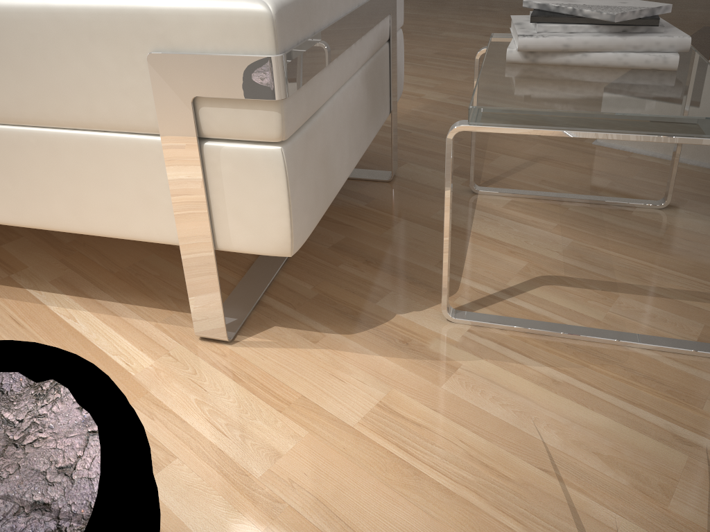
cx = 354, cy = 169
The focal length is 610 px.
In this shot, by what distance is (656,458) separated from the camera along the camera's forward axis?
31.5 inches

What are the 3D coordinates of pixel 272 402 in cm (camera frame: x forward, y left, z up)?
(91, 12, -35)

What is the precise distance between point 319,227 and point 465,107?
98cm

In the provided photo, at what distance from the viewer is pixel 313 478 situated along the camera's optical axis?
79 centimetres

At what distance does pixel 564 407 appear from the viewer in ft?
2.90

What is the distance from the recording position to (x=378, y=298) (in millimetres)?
1142

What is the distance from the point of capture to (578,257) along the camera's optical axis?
4.10ft

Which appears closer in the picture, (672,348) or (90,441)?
(90,441)

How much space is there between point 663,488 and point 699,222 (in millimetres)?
773

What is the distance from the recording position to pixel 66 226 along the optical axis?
3.37ft

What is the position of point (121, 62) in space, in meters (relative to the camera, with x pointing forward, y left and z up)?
(0.87, 0.33, 0.15)

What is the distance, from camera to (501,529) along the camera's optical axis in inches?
28.3

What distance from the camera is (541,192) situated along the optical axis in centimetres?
150

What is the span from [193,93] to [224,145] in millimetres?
86

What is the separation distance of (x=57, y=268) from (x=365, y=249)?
2.13 ft

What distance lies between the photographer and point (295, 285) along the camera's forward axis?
1194 mm

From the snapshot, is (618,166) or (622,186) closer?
(622,186)

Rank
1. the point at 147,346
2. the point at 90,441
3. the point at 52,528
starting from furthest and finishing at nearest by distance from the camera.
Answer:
the point at 147,346 > the point at 90,441 > the point at 52,528

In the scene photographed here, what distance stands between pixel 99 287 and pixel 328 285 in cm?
46

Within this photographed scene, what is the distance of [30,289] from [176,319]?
0.34 m

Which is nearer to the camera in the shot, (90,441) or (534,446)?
(90,441)

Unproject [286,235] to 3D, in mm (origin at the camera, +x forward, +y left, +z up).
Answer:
(916, 104, -100)

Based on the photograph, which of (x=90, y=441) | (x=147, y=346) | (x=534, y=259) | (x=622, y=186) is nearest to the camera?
(x=90, y=441)
